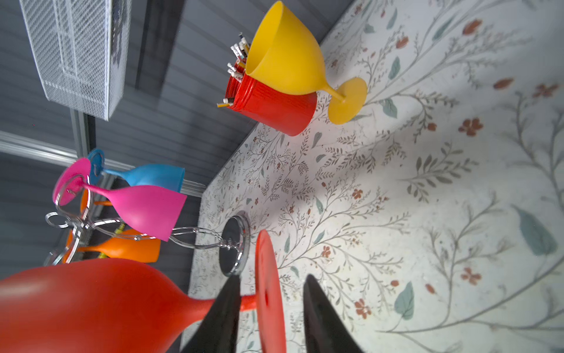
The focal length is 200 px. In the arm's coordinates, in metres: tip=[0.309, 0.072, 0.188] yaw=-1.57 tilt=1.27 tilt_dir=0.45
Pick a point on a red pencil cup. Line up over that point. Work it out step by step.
Red pencil cup: pixel (285, 112)
Going straight down, the gripper lands at: (425, 294)
Error right in the image ≈ -0.106 m
Error up in the image ≈ 0.281 m
Image right, in the arm's axes = (cos(yaw), sin(yaw)) = (cos(-1.57), sin(-1.57)) = (0.001, -1.000)
Image up, in the arm's axes = (-sin(yaw), cos(yaw)) = (1.000, 0.001)
Move = error right × image right + error up × image up = -0.106 × (0.001, -1.000) + 0.281 × (1.000, 0.001) = (0.281, 0.106) m
Goal = tip + move = (0.309, 0.072) + (0.281, 0.106) = (0.590, 0.178) m
Length of the move = √(0.281² + 0.106²) = 0.300 m
Lined up to begin with (within 0.02 m)? 0.300 ≥ 0.02, so no
